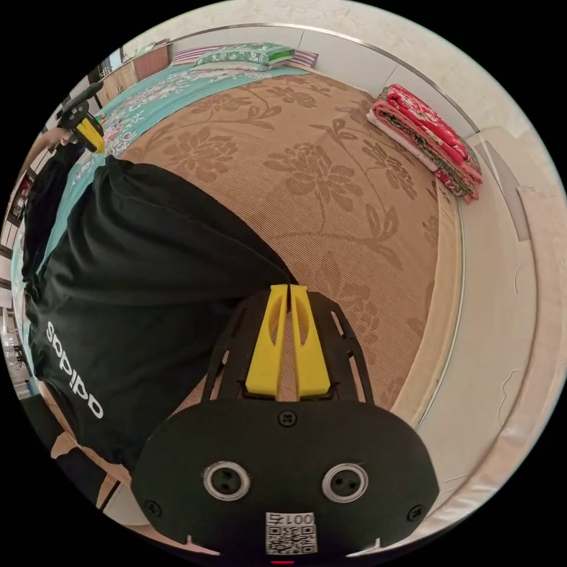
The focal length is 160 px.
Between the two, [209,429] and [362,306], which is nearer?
[209,429]

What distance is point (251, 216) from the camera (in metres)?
0.25

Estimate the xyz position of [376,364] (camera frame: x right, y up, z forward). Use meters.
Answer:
(0.168, -0.136, 0.258)

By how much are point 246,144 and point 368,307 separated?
408 mm

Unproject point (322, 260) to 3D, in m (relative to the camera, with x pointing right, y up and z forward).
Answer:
(0.061, 0.047, 0.264)

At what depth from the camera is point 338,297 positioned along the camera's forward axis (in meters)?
0.26

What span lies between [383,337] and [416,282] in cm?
15.2

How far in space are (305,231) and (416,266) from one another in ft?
0.88

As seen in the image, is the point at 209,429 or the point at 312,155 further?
the point at 312,155

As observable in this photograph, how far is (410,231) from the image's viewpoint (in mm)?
307

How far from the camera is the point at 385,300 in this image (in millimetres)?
275

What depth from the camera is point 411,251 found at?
0.30m

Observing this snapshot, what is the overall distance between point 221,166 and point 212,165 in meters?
0.02

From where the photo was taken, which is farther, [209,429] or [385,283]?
[385,283]

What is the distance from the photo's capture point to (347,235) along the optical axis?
0.904 ft

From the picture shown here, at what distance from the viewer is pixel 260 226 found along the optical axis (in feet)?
0.82

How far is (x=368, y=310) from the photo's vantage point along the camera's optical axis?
267 mm

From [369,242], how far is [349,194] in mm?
107

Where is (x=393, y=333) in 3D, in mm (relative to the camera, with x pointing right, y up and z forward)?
(208, -84, 270)

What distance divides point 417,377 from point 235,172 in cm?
57.2

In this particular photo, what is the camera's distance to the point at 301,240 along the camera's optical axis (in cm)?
26.1
